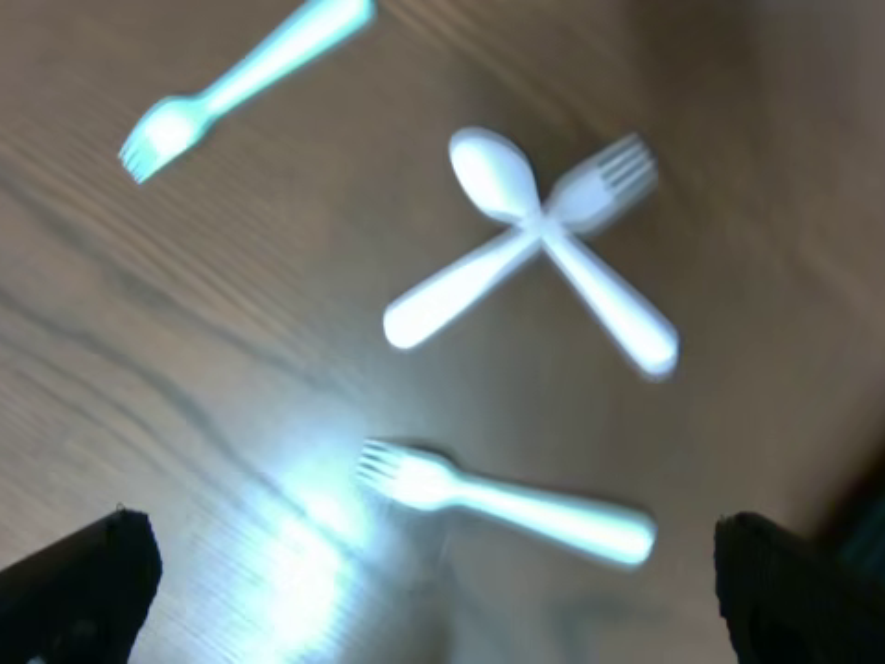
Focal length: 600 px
[request] What's the fingertip-to-target distance if the target is the fork at pixel column 600, row 528? Use a full sentence.
[reply] The fork at pixel column 600, row 528 sits 25 centimeters from the gripper's fingertips.
